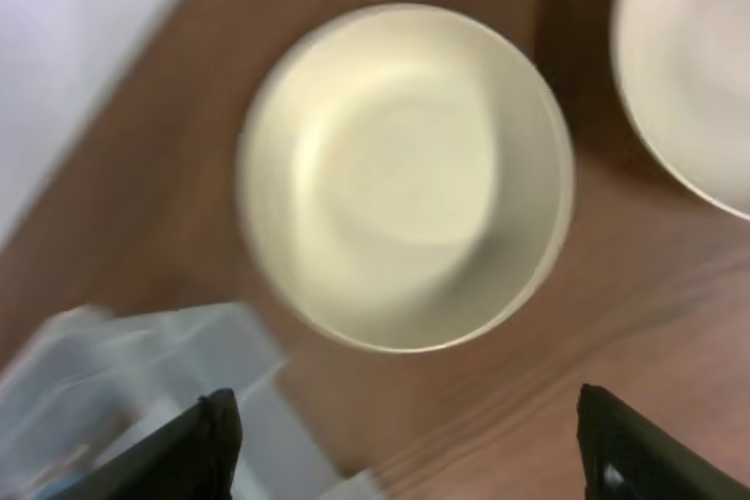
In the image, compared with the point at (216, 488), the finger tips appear higher.
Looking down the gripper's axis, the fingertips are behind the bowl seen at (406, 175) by 239 mm.
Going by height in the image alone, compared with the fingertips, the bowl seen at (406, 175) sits higher.
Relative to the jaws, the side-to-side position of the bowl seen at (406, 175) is 5 mm right.
